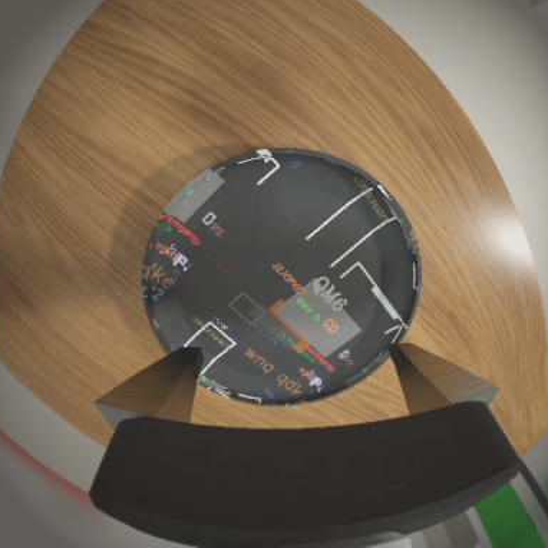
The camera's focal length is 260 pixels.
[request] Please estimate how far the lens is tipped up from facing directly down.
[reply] Roughly 21°.
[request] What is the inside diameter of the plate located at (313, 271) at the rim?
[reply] Roughly 18 cm.
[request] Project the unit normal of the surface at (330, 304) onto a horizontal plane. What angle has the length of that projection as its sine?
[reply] Roughly 0°.
